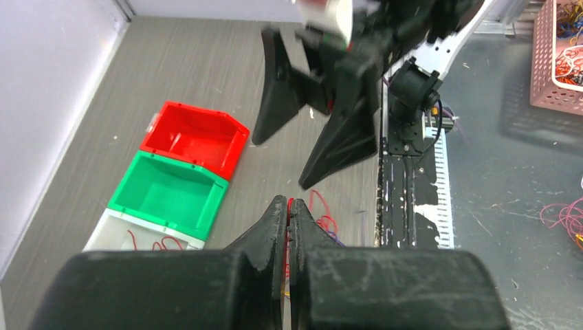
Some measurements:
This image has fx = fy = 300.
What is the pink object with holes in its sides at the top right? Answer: It is a pink plastic basket with tangled cables or strings in it.
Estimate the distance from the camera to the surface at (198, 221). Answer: 54cm
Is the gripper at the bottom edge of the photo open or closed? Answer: The gripper at the bottom edge looks closed, with its two dark fingers together.
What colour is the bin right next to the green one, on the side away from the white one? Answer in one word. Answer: Red
